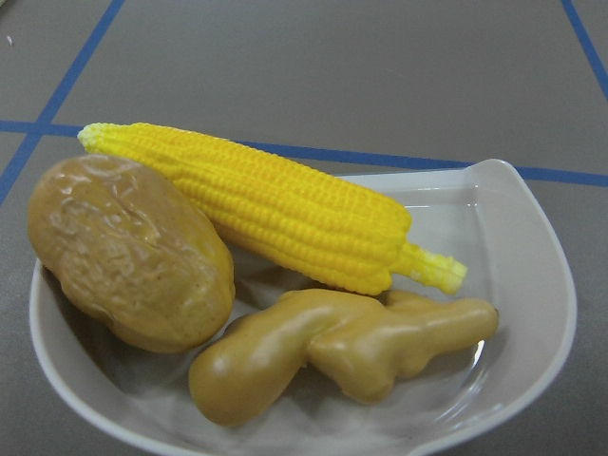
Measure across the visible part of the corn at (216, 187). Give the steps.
True size ≈ 19.5 cm
Opposite edges: (78, 136), (463, 279)
Size in pixels = √((463 - 78)² + (279 - 136)²) = 411 px
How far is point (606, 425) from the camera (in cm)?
19.4
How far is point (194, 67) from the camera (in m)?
0.329
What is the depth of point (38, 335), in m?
0.165
